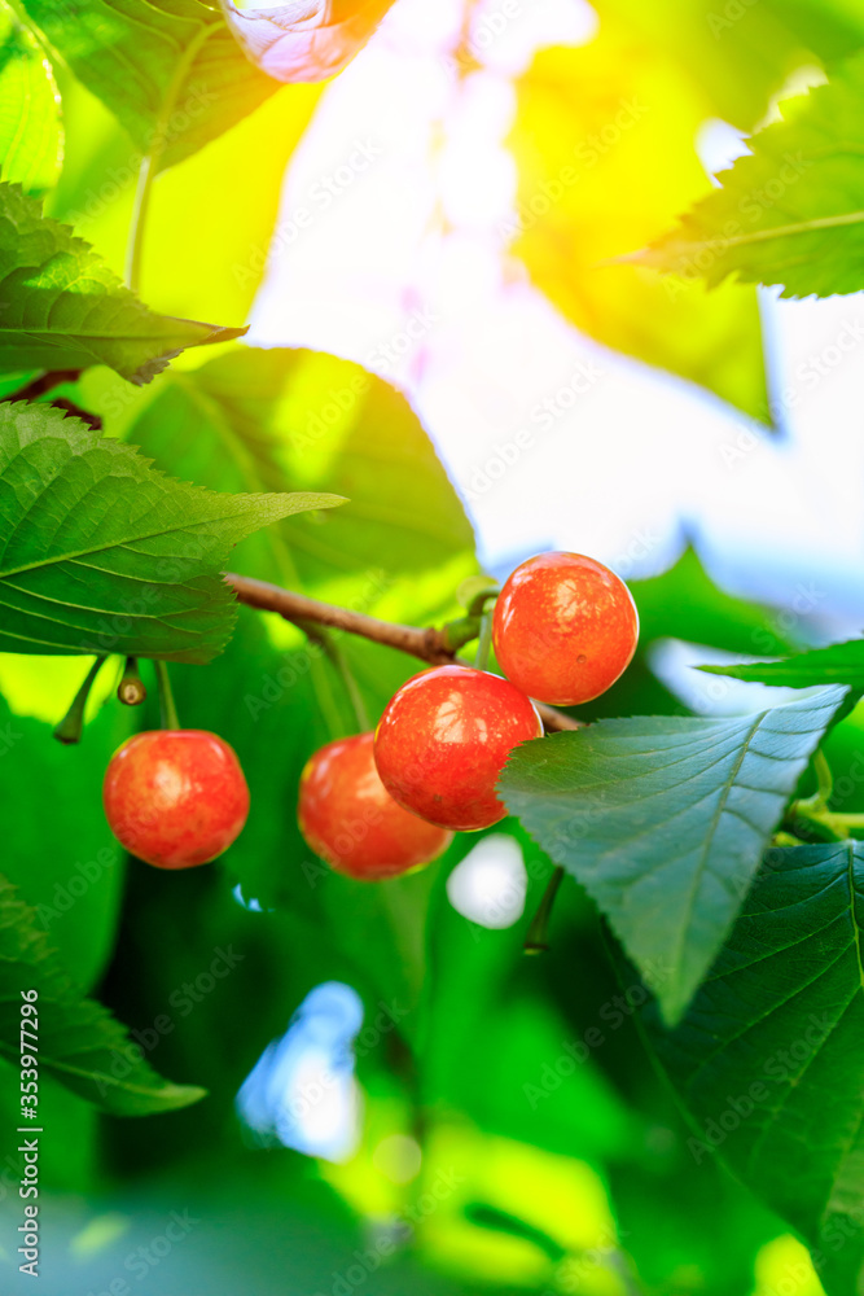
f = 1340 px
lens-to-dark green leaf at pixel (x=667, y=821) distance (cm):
13.6
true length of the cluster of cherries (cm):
6.9
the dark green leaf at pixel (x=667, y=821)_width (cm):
3.3
